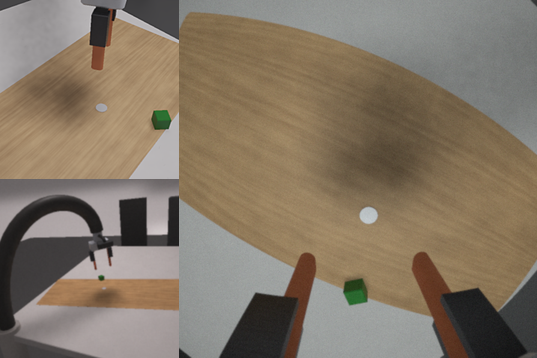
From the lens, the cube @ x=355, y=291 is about 243 mm away.
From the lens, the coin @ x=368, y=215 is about 245 mm away.
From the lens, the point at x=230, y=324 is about 308 mm away.
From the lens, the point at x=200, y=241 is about 270 mm away.
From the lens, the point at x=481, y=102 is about 216 mm away.
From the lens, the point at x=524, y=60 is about 199 mm away.
